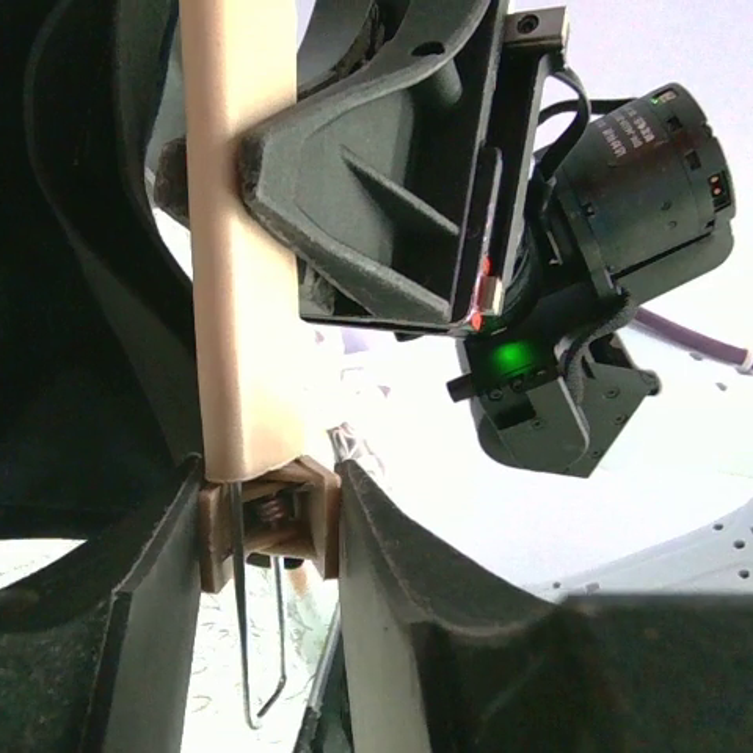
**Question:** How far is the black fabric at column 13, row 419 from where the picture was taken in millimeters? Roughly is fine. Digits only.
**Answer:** 224

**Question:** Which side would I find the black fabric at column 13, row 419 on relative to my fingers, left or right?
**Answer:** left

